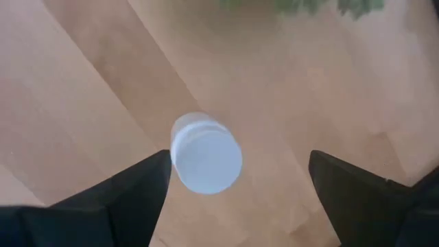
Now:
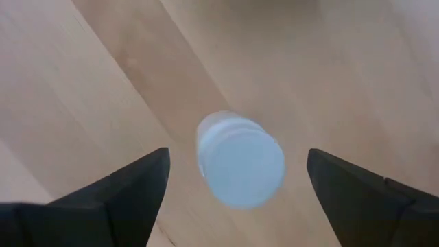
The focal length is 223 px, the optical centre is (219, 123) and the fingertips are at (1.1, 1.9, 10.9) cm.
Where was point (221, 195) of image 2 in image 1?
[191, 184]
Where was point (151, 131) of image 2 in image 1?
[129, 131]
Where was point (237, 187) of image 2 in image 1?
[204, 177]
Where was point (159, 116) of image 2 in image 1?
[136, 117]
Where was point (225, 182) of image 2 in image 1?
[194, 174]
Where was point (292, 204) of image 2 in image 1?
[253, 190]
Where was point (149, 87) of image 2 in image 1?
[126, 90]
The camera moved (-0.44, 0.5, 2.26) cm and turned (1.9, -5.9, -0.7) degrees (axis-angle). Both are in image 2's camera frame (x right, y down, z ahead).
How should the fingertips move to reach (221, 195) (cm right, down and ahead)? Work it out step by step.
Same point in image 1: (191, 184)
Lens distortion: small
Without the rotation = (191, 184) rotated by (-1.9, 5.9, 0.7) degrees = (213, 191)
Parallax in x = 213 - 221 = -8 px, too small to triangulate
Depth ≈ 9.5 cm
Right of the camera = (x - centre x) · depth / focal length = (221 - 219) · 9.5 / 223 = 0.1 cm
Down from the camera = (y - centre y) · depth / focal length = (195 - 123) · 9.5 / 223 = 3.1 cm
From the fingertips = (right, down, depth) - fingertips = (0.1, 3.1, 9.5) - (1.1, 1.9, 10.9) = (-1.0, 1.2, -1.4) cm
If I closed now, would that point be between the fingertips? yes
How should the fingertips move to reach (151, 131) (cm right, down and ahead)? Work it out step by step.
Same point in image 1: (129, 131)
Lens distortion: small
Without the rotation = (129, 131) rotated by (-1.9, 5.9, 0.7) degrees = (154, 137)
Parallax in y = 137 - 131 = 6 px, too small to triangulate
Depth ≈ 15.1 cm
Right of the camera = (x - centre x) · depth / focal length = (151 - 219) · 15.1 / 223 = -4.6 cm
Down from the camera = (y - centre y) · depth / focal length = (131 - 123) · 15.1 / 223 = 0.5 cm
From the fingertips = (right, down, depth) - fingertips = (-4.6, 0.5, 15.1) - (1.1, 1.9, 10.9) = (-5.7, -1.4, 4.2) cm
If I closed now, would that point be between the fingertips? no
